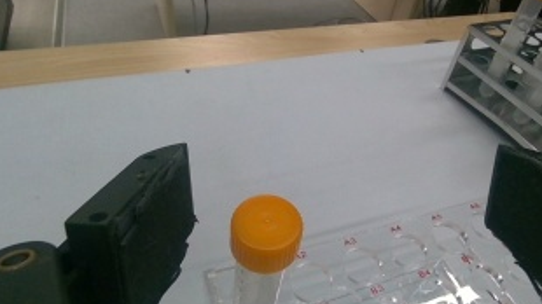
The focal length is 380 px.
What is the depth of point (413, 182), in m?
0.301
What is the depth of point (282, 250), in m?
0.104
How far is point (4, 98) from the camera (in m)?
0.306
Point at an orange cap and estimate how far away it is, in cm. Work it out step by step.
Location: (266, 219)
Endpoints: (266, 194), (266, 273)
Size in pixels = 273 − 194 = 79 px
True size ≈ 2.3 cm
Distance from the camera = focal length × true size / size in pixels = 380 × 2.3 / 79 = 11.1 cm
